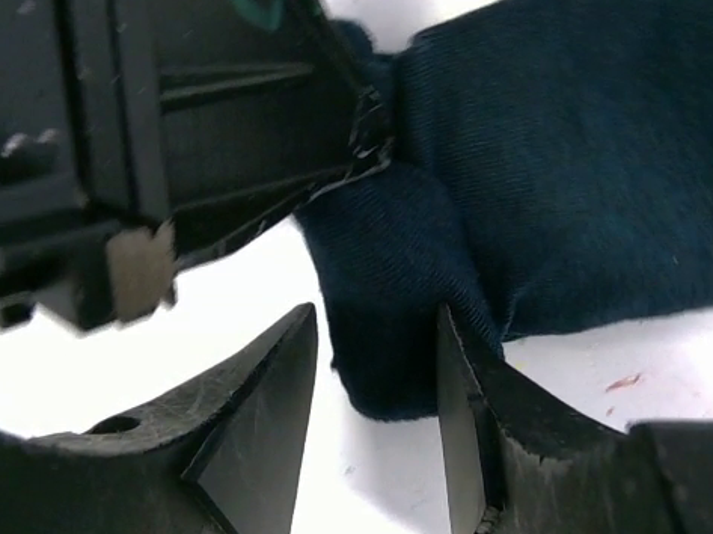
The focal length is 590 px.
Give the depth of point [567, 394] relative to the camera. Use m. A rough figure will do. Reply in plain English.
The distance between the lens and point [567, 394] is 0.15 m.
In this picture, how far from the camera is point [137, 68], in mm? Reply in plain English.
The distance between the lens and point [137, 68] is 67 mm.
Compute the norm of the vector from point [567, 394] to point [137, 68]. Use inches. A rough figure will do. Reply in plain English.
Going straight from point [567, 394] to point [137, 68] covers 5 in.
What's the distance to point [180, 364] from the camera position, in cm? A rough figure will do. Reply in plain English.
In this image, the depth of point [180, 364] is roughly 18 cm.
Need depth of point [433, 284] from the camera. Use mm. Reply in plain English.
Point [433, 284] has a depth from the camera of 136 mm.
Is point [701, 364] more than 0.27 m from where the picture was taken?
no
